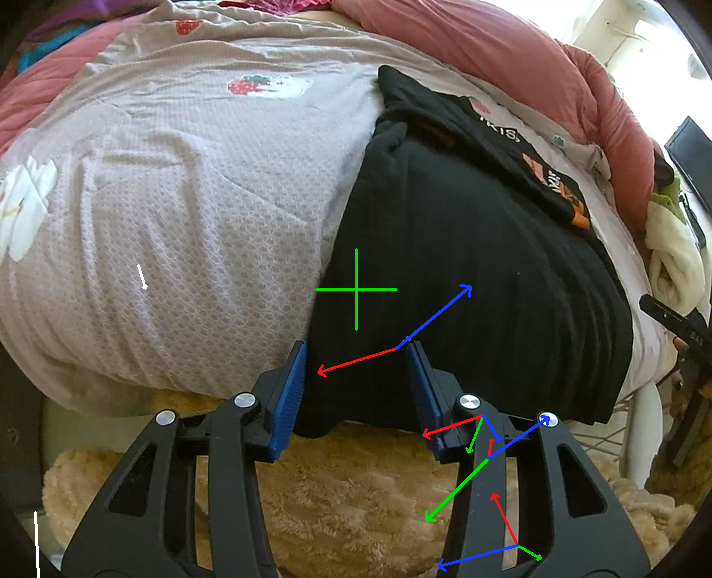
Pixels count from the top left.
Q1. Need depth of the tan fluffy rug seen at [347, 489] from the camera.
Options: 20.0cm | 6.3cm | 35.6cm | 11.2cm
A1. 11.2cm

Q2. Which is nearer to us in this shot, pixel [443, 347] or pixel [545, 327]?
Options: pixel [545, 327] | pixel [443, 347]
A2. pixel [443, 347]

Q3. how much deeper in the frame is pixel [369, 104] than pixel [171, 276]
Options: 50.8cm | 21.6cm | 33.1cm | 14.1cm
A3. 14.1cm

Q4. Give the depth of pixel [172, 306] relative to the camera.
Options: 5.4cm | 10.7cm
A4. 10.7cm

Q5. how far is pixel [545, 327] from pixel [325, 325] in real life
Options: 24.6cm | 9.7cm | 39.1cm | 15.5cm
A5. 15.5cm

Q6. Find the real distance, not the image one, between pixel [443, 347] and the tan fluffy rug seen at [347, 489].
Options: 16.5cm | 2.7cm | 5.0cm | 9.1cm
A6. 9.1cm

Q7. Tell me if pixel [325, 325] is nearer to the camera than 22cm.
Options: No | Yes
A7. Yes

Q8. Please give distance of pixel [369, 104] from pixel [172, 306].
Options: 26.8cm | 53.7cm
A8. 26.8cm

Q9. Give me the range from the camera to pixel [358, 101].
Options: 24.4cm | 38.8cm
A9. 24.4cm

